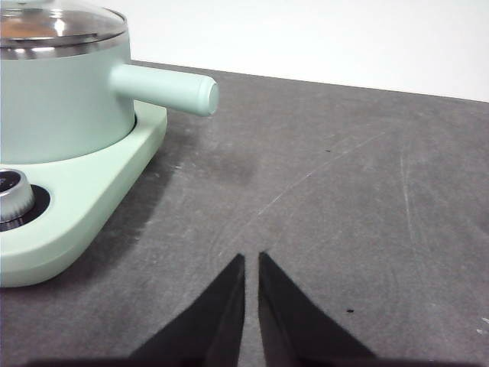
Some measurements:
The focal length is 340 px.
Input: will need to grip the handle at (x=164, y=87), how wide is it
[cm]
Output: 2.9 cm
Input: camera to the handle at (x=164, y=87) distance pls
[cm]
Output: 27.2 cm
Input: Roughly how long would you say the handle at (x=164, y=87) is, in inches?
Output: 3.4 in
